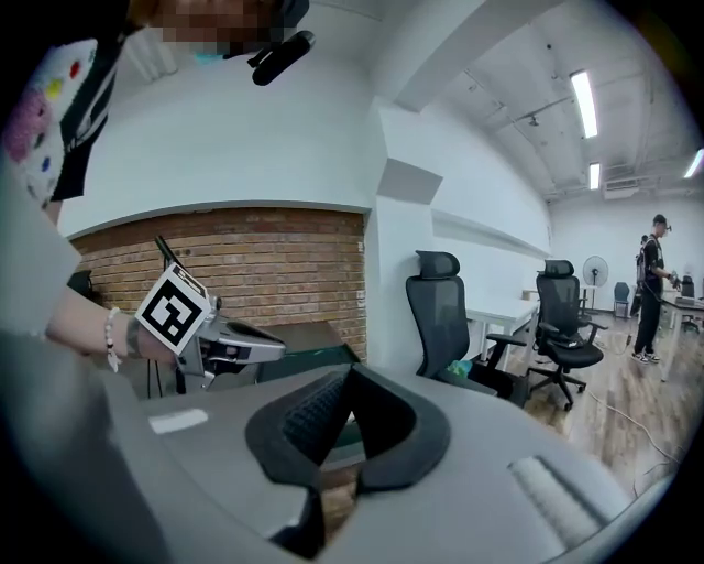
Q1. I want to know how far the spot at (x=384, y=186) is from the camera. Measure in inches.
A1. About 33.7 inches.

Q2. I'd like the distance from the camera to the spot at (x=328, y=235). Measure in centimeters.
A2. Its depth is about 100.0 centimeters.

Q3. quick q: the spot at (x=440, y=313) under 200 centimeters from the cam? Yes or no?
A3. yes

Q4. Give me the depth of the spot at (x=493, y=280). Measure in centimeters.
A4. 165.0 centimeters or so.

